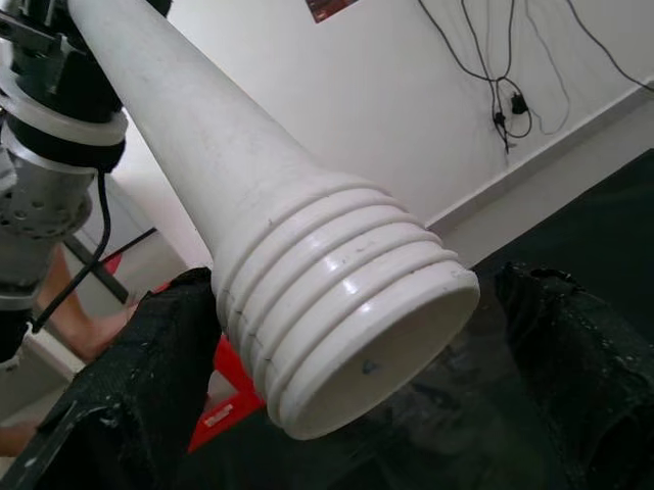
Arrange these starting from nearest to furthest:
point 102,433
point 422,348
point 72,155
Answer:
point 102,433 < point 422,348 < point 72,155

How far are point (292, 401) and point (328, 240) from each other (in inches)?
1.06

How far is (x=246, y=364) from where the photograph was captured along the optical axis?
7.4cm

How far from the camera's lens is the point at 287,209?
7.6 centimetres

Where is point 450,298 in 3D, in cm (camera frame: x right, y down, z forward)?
(2.2, 1.0, 7.7)

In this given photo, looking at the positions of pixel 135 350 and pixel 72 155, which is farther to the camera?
pixel 72 155

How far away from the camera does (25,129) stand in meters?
0.22

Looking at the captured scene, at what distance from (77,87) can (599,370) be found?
0.25 meters

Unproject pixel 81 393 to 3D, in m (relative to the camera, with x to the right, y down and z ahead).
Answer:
(-0.037, 0.022, 0.062)

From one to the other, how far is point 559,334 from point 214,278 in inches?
2.66

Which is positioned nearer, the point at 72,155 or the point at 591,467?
the point at 591,467

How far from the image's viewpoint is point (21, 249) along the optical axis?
0.27 meters

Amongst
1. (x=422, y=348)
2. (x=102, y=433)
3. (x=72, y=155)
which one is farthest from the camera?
(x=72, y=155)

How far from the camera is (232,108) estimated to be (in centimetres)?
11.2

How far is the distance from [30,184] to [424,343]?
0.816ft

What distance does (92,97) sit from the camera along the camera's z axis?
22.6 cm

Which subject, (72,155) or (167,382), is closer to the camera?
(167,382)

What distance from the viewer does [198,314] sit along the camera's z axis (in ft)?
0.27

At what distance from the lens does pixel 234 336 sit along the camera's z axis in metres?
0.08

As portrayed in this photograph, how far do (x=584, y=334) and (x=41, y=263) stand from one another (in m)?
0.32

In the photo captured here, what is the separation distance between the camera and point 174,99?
11.9cm

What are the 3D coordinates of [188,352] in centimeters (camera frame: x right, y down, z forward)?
(-2.6, 2.0, 7.7)

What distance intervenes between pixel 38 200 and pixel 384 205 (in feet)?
0.81
